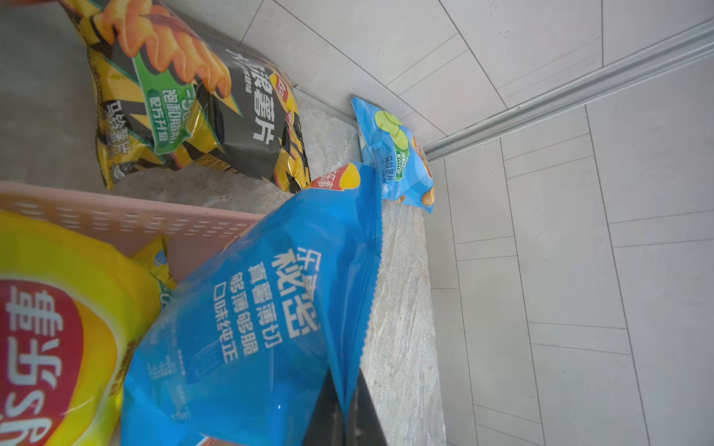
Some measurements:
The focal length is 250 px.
**What move in the plane perpendicular to the gripper's axis makes the tool tip face the black-and-yellow bag seen at x=215, y=115 head-on?
a: 10.5 cm to the right; 7.5 cm up
b: 10.5 cm to the right; 7.5 cm down
c: 10.5 cm to the left; 7.5 cm down
d: 10.5 cm to the left; 7.5 cm up**
d

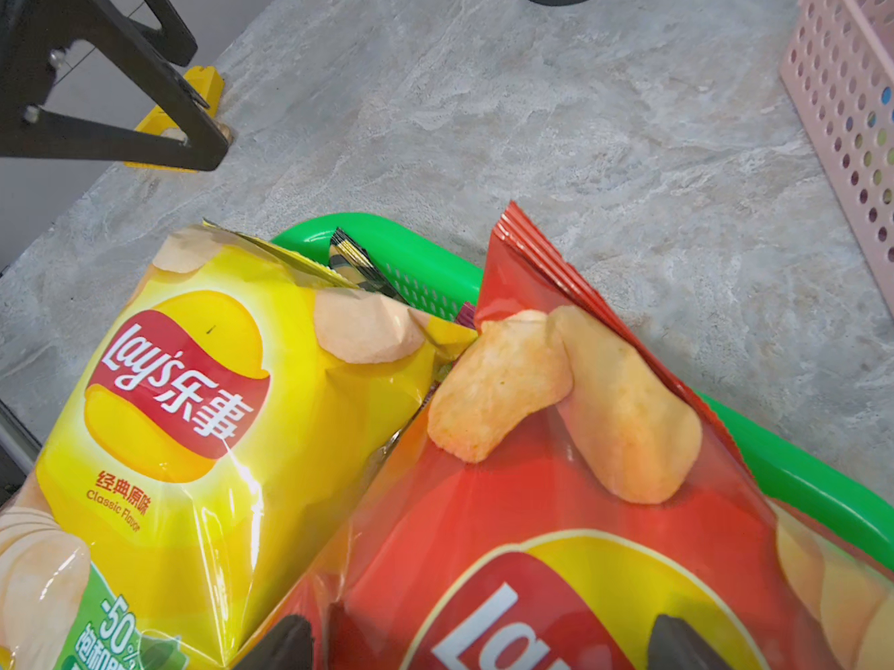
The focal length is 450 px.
**What move in the plane perpendicular to the gripper's axis makes the tool tip face the red bag seen at x=551, y=510 head-on?
a: 1.4 cm to the right; 2.1 cm up
b: 1.4 cm to the right; 2.1 cm down**
a

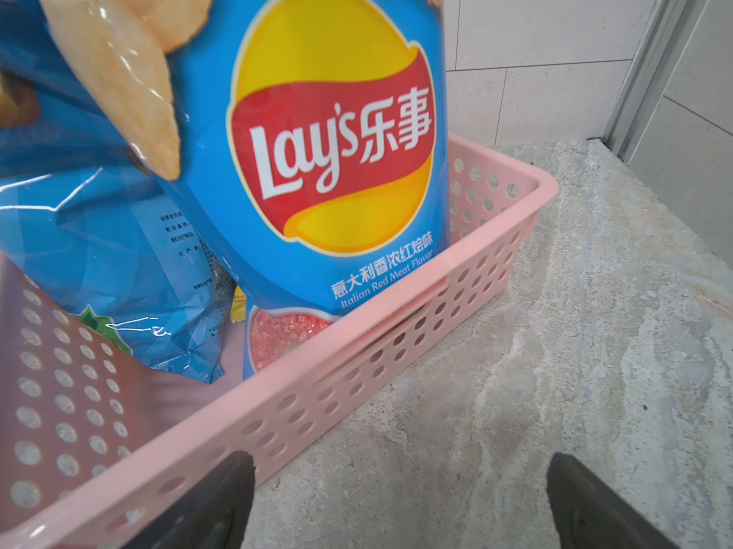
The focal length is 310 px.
**What move in the plane perpendicular to the gripper's axis makes the tool tip face the blue bag seen at x=336, y=158 head-on?
a: 2.5 cm to the left; 7.8 cm down
b: 2.5 cm to the right; 7.8 cm down
c: 2.5 cm to the left; 7.8 cm up
d: 2.5 cm to the right; 7.8 cm up**
c

